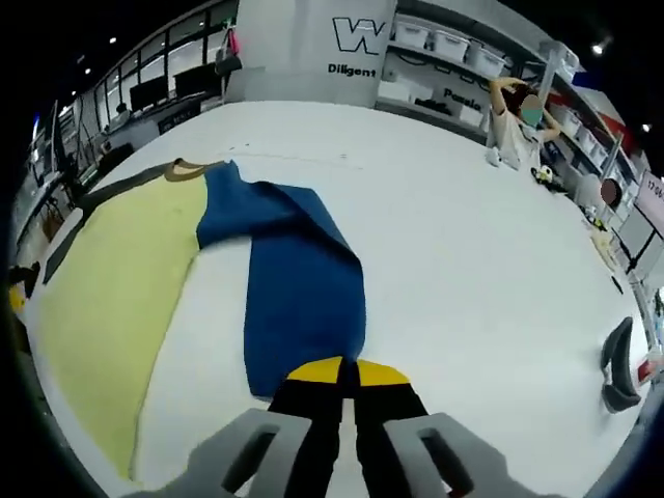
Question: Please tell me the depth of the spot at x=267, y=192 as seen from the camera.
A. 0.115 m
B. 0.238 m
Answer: B.

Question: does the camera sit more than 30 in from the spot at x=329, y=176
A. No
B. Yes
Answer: A.

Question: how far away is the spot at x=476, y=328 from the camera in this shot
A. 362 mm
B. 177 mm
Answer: B.

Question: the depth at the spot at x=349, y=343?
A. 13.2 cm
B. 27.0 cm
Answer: A.

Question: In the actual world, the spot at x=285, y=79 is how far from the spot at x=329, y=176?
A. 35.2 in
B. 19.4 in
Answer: A.

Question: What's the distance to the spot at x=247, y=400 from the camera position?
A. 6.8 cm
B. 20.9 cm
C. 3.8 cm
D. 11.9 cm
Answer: D.

